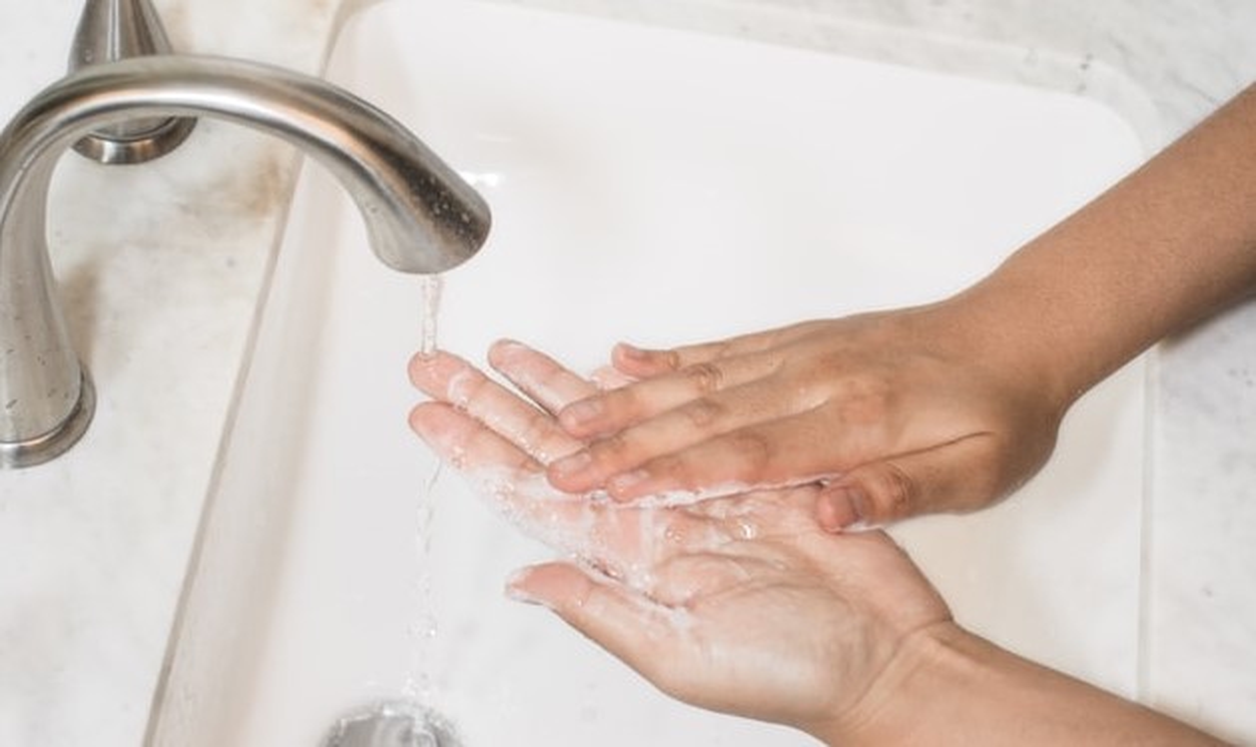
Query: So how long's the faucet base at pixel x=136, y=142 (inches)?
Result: 2.0
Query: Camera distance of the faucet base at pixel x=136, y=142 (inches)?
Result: 40.0
